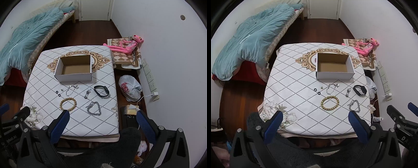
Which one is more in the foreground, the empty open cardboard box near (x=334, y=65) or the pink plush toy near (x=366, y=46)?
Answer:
empty open cardboard box
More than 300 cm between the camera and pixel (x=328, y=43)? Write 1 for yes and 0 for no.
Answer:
0
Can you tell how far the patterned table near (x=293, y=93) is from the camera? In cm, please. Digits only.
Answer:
37.4
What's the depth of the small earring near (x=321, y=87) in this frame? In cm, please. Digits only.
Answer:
38.2
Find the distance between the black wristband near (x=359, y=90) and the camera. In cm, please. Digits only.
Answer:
37.6
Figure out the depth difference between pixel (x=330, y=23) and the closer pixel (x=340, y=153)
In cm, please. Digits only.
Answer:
129.8
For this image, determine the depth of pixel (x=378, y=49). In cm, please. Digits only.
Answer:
61.9
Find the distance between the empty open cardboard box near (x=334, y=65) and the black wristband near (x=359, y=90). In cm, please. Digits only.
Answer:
19.4
